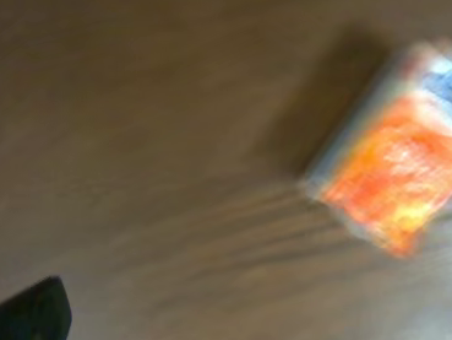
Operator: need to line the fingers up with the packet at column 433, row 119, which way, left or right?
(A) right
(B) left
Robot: A
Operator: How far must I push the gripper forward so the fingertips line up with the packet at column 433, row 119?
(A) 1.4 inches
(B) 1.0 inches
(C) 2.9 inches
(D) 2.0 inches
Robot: C
